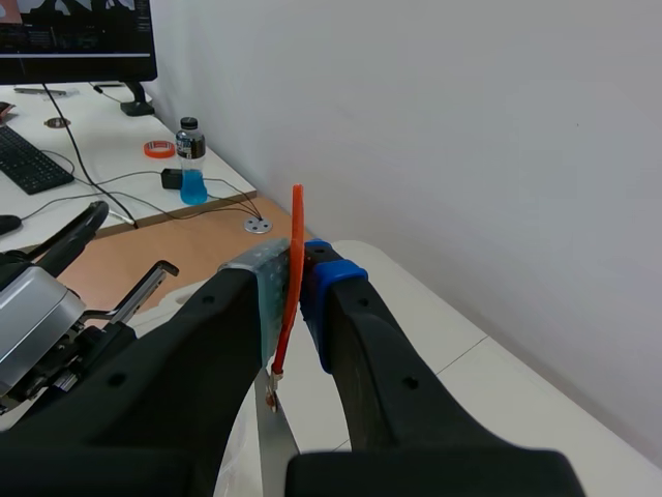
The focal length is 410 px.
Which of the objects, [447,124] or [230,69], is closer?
[447,124]

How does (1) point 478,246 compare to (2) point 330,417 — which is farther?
(1) point 478,246

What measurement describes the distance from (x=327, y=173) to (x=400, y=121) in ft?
0.82

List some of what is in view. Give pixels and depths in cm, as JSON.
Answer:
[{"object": "bottle", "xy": [191, 175], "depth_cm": 104.6}, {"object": "tape roll", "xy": [157, 147], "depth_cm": 126.9}]

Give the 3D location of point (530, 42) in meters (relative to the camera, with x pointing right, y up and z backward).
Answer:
(0.257, 0.271, -0.533)

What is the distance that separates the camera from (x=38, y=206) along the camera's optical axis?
3.147 feet

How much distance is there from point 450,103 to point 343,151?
0.28m

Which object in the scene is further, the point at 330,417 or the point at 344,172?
the point at 344,172

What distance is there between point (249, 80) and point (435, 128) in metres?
0.59

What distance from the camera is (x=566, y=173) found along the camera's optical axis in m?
0.55

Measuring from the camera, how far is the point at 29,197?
3.226 ft

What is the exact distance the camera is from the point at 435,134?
0.69 metres

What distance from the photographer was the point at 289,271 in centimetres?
11.9

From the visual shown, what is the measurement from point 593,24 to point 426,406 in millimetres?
584

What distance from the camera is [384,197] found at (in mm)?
827

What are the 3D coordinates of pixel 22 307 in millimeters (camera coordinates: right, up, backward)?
(-114, -22, -145)

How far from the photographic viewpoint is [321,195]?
3.211 feet

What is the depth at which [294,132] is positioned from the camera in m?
0.98
